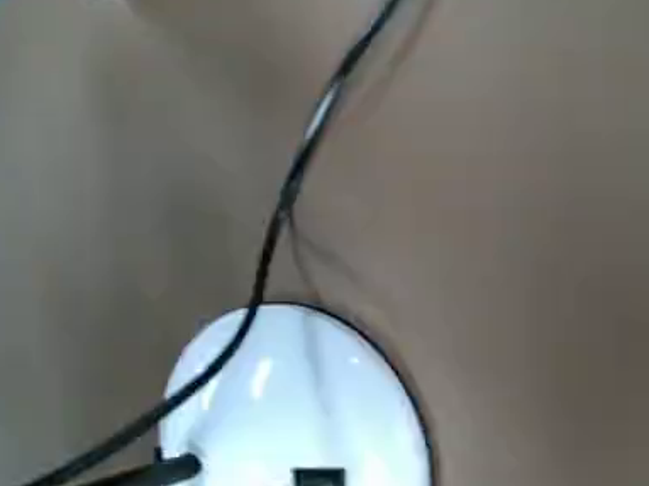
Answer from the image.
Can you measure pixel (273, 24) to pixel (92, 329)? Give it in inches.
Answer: ~7.4 in
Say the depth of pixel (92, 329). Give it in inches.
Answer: ~14.1 in
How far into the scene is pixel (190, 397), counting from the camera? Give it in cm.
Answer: ~29.8 cm
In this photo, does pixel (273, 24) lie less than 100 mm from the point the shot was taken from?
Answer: No
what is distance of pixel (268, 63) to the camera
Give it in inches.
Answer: ~11.7 in
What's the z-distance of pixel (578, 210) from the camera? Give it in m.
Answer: ~0.228 m
